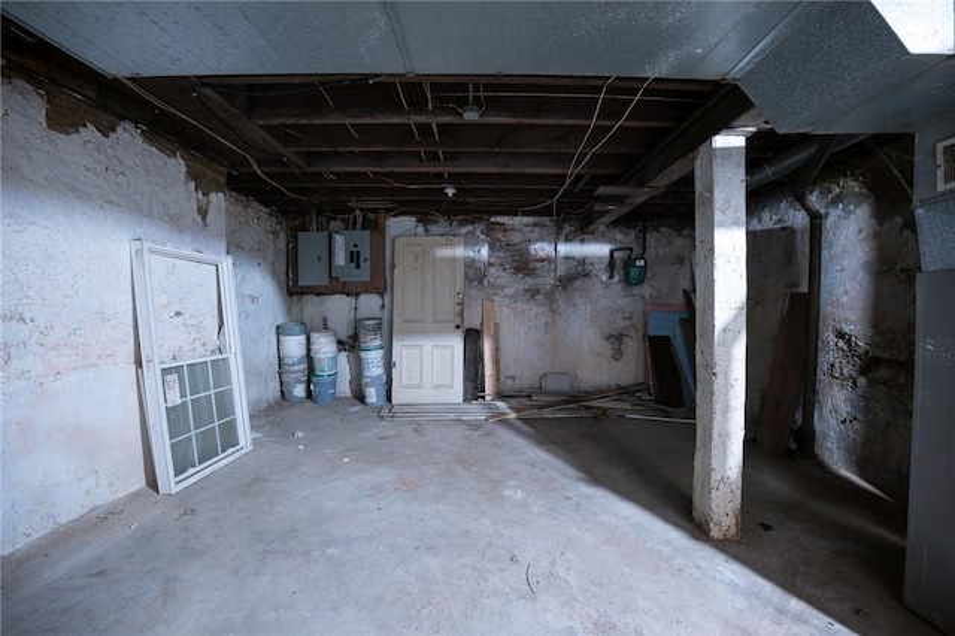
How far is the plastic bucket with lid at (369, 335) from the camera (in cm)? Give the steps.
Edge pixels: (369, 317), (369, 349)
Actual size ≈ 39.3 cm
Size in pixels = 349 - 317 = 32 px
Focal length ≈ 380 px
Depth = focal length × actual size / size in pixels = 380 × 39.3 / 32 = 466.7 cm
